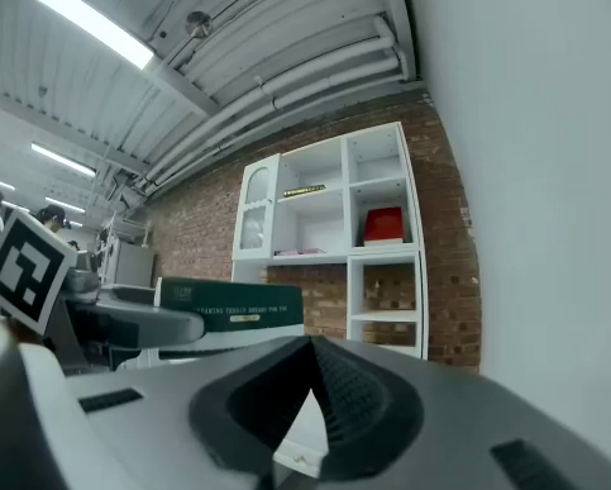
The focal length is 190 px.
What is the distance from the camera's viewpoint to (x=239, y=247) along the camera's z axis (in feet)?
3.556

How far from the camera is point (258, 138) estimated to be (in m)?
1.785

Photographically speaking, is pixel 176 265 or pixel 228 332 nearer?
pixel 228 332

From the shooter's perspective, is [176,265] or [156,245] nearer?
[176,265]

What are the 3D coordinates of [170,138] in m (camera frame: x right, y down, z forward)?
(-1.839, -1.429, 2.071)

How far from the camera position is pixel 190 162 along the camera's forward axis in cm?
206.1

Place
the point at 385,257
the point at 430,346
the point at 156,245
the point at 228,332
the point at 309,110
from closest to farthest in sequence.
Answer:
the point at 228,332
the point at 385,257
the point at 430,346
the point at 309,110
the point at 156,245

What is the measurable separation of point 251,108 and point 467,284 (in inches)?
87.31

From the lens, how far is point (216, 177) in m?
1.981

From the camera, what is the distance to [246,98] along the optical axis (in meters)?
1.266

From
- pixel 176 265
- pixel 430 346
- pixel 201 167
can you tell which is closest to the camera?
pixel 430 346

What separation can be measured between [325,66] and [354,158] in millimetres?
703

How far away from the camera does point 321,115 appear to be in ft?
4.770

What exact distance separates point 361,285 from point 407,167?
58.4 cm

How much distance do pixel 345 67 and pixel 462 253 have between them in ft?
4.872

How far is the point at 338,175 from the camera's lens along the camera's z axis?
1152 mm

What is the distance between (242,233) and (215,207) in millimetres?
991

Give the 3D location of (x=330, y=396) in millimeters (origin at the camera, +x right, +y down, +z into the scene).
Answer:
(13, 78, 83)

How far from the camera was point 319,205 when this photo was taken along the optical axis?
3.481 feet

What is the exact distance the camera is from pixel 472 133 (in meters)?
0.636

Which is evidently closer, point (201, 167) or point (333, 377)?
point (333, 377)

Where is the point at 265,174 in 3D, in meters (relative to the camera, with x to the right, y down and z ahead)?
(-0.252, -0.439, 1.128)

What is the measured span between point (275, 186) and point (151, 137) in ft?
8.080
